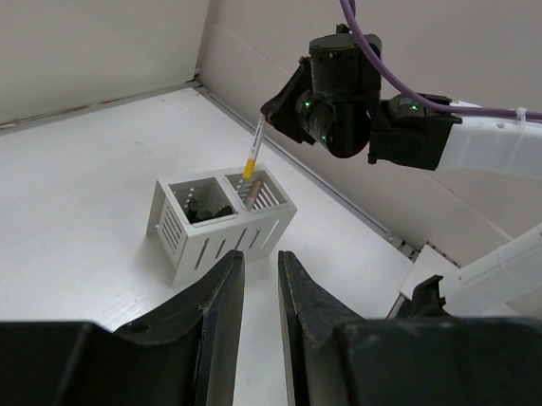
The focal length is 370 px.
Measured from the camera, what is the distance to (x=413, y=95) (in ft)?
1.210

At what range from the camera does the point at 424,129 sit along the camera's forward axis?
0.363m

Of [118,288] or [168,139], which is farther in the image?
[168,139]

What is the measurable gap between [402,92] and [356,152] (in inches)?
2.98

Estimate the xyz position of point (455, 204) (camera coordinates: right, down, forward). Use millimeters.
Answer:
(387, 3, 774)

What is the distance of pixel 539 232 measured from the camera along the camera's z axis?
0.432 metres

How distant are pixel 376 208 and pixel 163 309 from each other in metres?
0.841

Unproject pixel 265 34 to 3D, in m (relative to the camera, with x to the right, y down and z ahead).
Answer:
(-0.013, -0.388, 0.868)

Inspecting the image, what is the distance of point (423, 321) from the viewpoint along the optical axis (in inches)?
1.33

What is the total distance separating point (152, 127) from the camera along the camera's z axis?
79.4 centimetres

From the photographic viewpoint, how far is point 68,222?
0.565m

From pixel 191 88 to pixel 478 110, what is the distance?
0.740 metres

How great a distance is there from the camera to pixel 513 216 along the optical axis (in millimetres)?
719

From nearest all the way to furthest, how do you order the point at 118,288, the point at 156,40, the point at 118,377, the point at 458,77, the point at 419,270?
the point at 118,377, the point at 118,288, the point at 458,77, the point at 419,270, the point at 156,40

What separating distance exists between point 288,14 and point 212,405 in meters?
0.868

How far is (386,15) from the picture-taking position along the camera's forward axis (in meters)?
0.708

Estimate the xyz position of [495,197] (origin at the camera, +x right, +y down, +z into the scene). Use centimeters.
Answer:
(44.4, -1.0, 72.3)

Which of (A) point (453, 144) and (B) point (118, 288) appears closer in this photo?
(A) point (453, 144)

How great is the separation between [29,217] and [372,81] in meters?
0.512

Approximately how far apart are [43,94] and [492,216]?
0.902 meters

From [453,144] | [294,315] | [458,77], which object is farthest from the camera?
[458,77]

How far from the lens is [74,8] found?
64.2 cm

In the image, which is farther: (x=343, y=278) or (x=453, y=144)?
(x=343, y=278)
